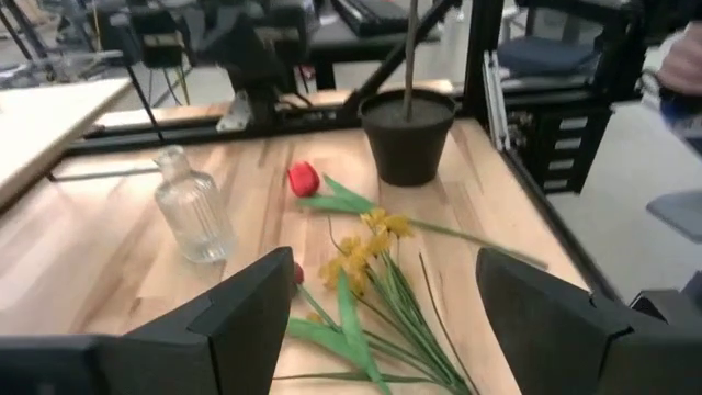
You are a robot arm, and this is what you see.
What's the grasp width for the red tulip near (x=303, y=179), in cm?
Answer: approx. 4.0cm
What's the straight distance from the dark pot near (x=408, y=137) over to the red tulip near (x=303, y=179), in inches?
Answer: approx. 5.7in
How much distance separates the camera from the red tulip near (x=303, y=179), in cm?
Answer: approx. 46.2cm
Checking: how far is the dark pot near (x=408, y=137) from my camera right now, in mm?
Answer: approx. 417mm
